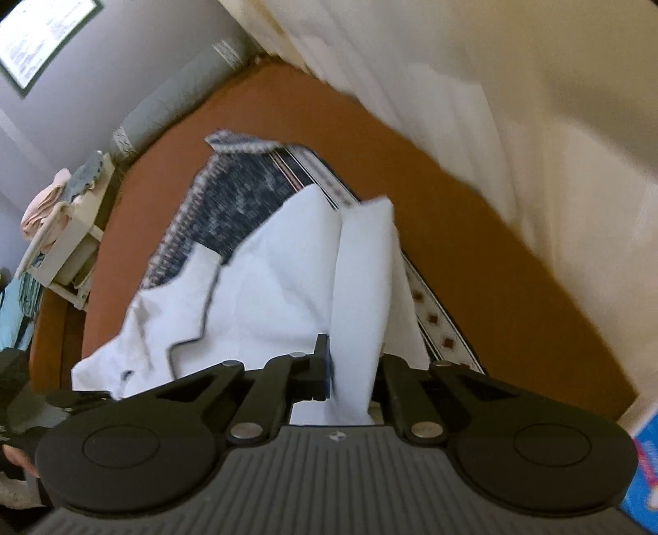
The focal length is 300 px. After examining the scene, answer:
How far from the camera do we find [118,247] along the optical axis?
1.820 feet

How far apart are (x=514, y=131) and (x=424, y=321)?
0.518 ft

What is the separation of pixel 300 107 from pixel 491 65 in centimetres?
43.7

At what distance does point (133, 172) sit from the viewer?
2.760ft

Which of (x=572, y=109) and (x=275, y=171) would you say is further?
(x=275, y=171)

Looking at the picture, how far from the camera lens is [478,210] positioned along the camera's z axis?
0.27 m

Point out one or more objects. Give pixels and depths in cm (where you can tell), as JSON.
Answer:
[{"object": "patterned cloth", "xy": [238, 206], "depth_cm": 39.5}, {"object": "white shirt", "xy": [357, 288]}, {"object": "pale curtain", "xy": [494, 103], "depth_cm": 17.4}]

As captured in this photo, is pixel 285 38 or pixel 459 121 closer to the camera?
pixel 459 121

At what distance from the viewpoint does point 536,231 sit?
0.713 feet

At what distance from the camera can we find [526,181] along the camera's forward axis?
0.20 m

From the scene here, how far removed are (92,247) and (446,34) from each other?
3.365ft

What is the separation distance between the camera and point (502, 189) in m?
0.24

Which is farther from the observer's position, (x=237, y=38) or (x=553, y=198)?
(x=237, y=38)

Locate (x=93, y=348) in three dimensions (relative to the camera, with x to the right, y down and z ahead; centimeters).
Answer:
(-42.8, 14.2, 41.2)

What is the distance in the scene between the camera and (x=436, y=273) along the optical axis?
251 millimetres

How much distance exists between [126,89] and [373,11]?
1.14m

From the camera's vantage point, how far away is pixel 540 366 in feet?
0.58

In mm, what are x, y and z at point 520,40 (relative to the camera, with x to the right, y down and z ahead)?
(104, -127, 110)
